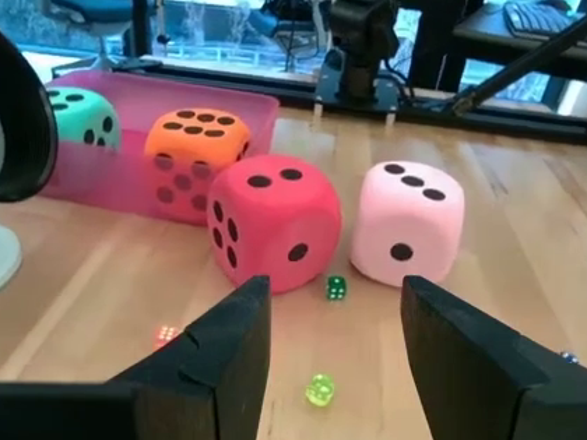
Question: How far is the orange die seen at (x=200, y=134) displaced sideways from the gripper fingers?
Answer: 9.1cm to the left.

Question: What's the vertical misalignment between the gripper heading and the small green die seen at (x=322, y=387), seen in the wrist cam?
Answer: 14.2cm down.

Question: How far should the end effector advance along its axis to be level with the orange die seen at (x=200, y=134)?
Answer: 30.2cm.

Question: What's the approach-axis offset to the small green die seen at (x=322, y=387) from the fingertips?
Answer: 13.3cm.

